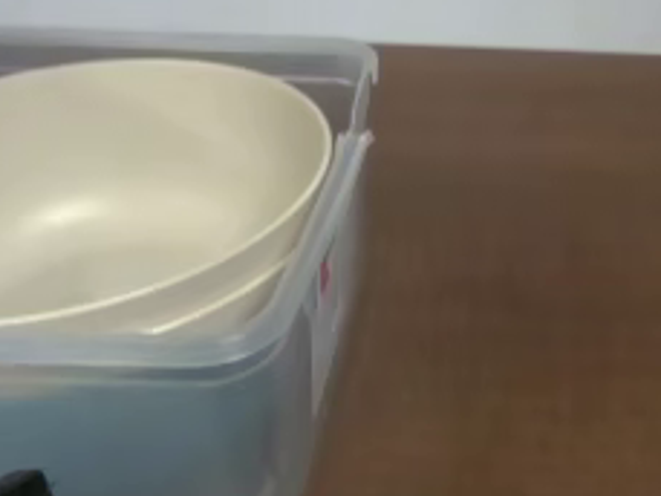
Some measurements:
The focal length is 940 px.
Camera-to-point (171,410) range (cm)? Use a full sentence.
The photo places point (171,410) at a depth of 25.1 cm.
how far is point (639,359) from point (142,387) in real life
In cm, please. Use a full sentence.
The Euclidean distance from point (142,387) to point (639,359) measures 19.8 cm.
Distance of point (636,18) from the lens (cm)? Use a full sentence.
From where the picture was taken, point (636,18) is about 58.3 cm away.
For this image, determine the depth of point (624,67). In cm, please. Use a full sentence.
From the lens, point (624,67) is about 57.1 cm away.
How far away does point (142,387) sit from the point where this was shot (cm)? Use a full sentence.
From the look of it, point (142,387) is 24.4 cm from the camera.
